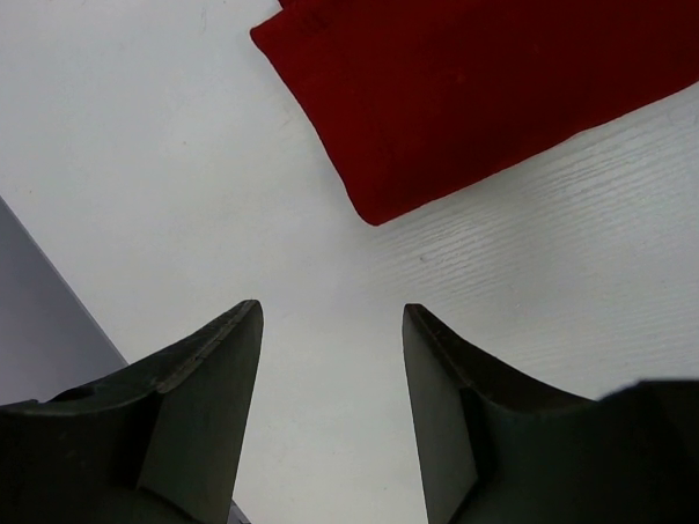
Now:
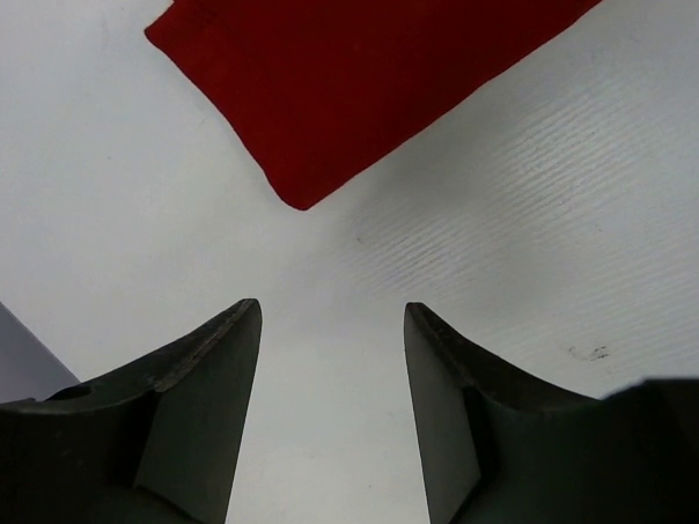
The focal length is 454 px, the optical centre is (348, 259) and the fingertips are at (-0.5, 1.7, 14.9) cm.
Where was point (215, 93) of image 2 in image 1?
[308, 100]
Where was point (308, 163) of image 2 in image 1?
[389, 182]
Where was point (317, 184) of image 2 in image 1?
[393, 203]
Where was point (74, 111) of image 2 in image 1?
[158, 93]
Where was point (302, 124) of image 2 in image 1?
[390, 144]
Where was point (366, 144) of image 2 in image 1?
[450, 172]
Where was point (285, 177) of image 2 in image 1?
[363, 192]
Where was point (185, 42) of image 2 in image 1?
[289, 48]
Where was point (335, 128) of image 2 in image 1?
[422, 153]
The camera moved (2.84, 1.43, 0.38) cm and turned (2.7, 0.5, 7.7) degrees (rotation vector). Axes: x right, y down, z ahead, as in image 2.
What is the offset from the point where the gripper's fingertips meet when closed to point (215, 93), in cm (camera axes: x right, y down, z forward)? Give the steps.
Match in image 1: (308, 100)
Lens distortion: small
Without the rotation = (308, 100) rotated by (-2.7, -0.5, -7.7) degrees = (285, 130)
Parallax in x = 285 - 215 = 70 px
Pixels from centre = 285 - 348 = -63 px
Depth = (focal length * move right - pixels from centre * move ahead) / parallax = (454 * 2.84 - (-63) * 0.38) / 70 = (1289.36 - (-23.94)) / 70 = 1313.3 / 70 = 18.8 cm
Right of the camera = (x - centre x) * depth / focal length = (215 - 348) * 18.8 / 454 = -5.5 cm
Down from the camera = (y - centre y) * depth / focal length = (93 - 259) * 18.8 / 454 = -6.9 cm
From the fingertips = (right, down, depth) - fingertips = (-5.5, -6.9, 18.8) - (-0.5, 1.7, 14.9) = (-5.0, -8.6, 3.9) cm
If I closed now, would that point be between the fingertips? no
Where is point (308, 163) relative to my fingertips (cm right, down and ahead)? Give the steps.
Match in image 1: (389, 182)
Lens distortion: small
Without the rotation = (389, 182) rotated by (-2.7, -0.5, -7.7) degrees = (376, 199)
Parallax in x = 376 - 308 = 68 px
Pixels from centre = 376 - 348 = 28 px
Depth = (focal length * move right - pixels from centre * move ahead) / parallax = (454 * 2.84 - 28 * 0.38) / 68 = (1289.36 - 10.64) / 68 = 1278.72 / 68 = 18.8 cm
Right of the camera = (x - centre x) * depth / focal length = (308 - 348) * 18.8 / 454 = -1.7 cm
Down from the camera = (y - centre y) * depth / focal length = (163 - 259) * 18.8 / 454 = -4.0 cm
From the fingertips = (right, down, depth) - fingertips = (-1.7, -4.0, 18.8) - (-0.5, 1.7, 14.9) = (-1.2, -5.7, 3.9) cm
If I closed now, would that point be between the fingertips? no
